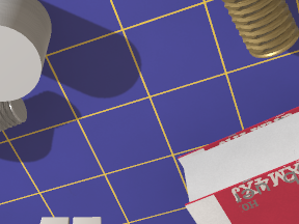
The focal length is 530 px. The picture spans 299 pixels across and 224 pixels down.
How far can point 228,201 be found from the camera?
22.4 centimetres

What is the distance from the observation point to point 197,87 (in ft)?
0.756

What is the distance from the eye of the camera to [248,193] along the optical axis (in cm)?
22.2

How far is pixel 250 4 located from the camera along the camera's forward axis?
180 mm

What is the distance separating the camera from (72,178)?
25.6 cm

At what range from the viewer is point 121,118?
0.238 meters
